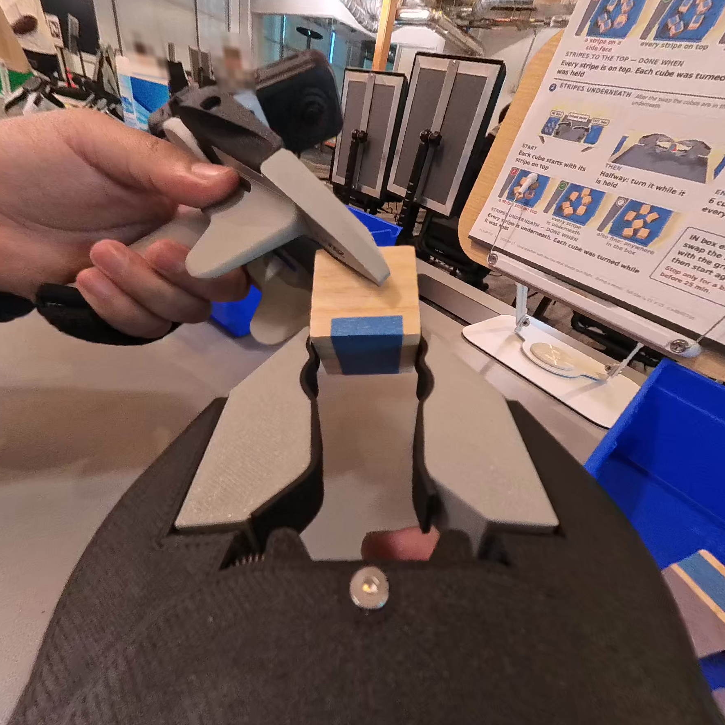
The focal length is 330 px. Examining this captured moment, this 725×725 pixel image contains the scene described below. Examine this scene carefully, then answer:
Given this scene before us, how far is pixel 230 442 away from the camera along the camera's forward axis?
8.0 cm

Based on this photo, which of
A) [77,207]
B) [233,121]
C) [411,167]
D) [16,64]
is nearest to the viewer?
[233,121]

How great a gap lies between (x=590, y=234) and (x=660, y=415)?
0.18m

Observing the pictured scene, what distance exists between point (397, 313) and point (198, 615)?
9.4cm

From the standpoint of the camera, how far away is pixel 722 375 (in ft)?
0.90

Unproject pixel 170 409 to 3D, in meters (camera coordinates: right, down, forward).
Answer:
(-0.151, 0.038, 0.264)

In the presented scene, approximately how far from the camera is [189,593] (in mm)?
50

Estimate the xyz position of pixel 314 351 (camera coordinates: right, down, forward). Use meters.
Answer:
(-0.017, -0.004, 0.120)

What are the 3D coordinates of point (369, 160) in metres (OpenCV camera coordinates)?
(0.022, -0.637, 1.034)

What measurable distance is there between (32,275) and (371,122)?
109.5 cm

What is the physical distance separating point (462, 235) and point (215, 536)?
43.7 cm

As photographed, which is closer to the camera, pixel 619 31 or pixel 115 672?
pixel 115 672

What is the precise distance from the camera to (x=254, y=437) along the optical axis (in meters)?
0.08

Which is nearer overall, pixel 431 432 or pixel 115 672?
pixel 115 672

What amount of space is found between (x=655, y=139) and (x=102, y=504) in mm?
506

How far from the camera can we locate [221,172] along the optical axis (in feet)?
0.44

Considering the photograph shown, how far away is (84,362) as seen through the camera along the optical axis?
28.5 centimetres

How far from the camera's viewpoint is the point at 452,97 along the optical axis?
764mm

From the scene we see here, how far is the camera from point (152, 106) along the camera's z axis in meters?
0.67

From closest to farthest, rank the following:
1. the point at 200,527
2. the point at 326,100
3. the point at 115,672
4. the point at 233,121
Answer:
the point at 115,672 → the point at 200,527 → the point at 233,121 → the point at 326,100

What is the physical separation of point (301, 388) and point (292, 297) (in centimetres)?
9.0

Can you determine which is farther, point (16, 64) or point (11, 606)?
point (16, 64)

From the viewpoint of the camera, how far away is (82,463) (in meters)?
0.21
